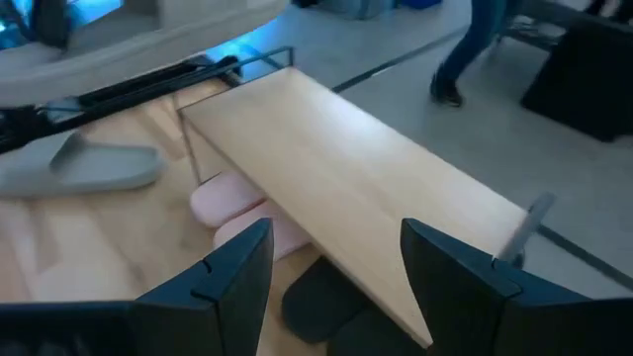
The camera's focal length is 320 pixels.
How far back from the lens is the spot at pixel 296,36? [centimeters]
285.4
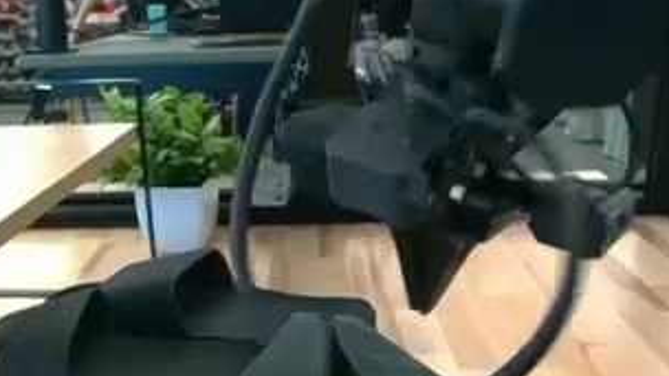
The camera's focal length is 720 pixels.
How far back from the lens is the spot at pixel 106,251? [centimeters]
69.7
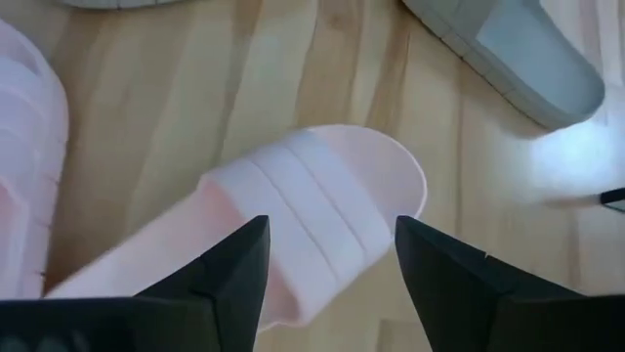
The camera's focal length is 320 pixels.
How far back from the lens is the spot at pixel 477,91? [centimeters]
29.7
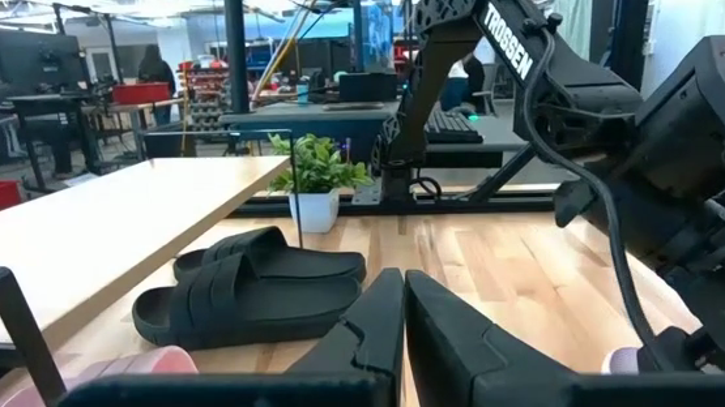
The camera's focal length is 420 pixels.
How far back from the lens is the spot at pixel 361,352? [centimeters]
6.2
